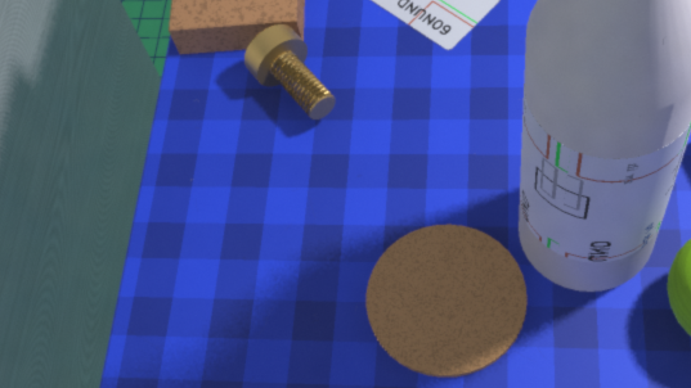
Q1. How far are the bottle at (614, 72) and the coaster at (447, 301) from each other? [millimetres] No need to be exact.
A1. Approx. 213 millimeters

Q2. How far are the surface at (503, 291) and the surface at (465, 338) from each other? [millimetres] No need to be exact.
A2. Approx. 35 millimeters

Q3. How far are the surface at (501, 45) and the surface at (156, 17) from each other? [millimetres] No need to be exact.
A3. Approx. 1263 millimeters

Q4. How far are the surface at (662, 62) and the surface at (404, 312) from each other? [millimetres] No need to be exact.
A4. Approx. 233 millimeters

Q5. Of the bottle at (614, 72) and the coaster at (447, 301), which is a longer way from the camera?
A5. The coaster

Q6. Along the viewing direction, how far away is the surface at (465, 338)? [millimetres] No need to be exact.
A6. Approx. 550 millimeters

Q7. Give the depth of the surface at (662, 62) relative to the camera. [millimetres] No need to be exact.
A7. Approx. 379 millimeters

